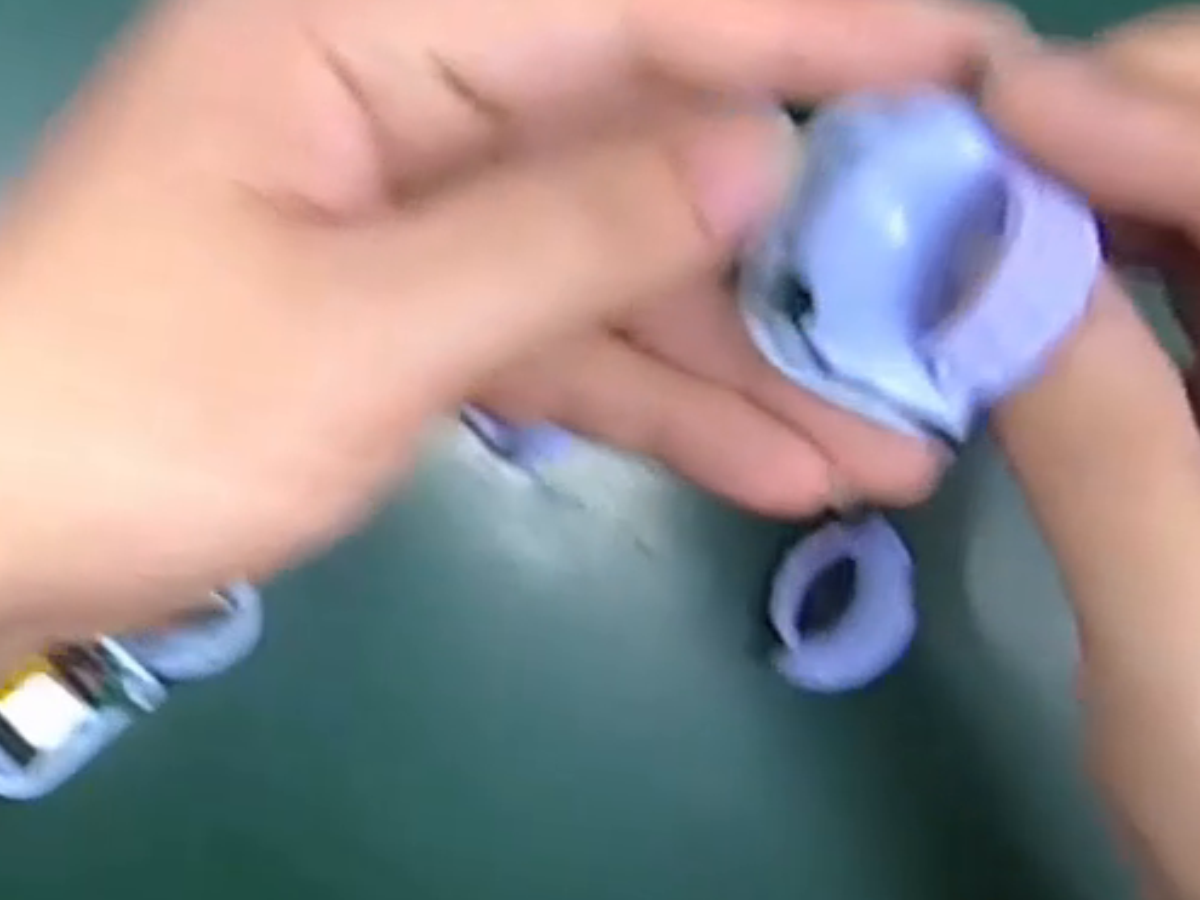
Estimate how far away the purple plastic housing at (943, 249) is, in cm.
18.8
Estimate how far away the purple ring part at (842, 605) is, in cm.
30.5
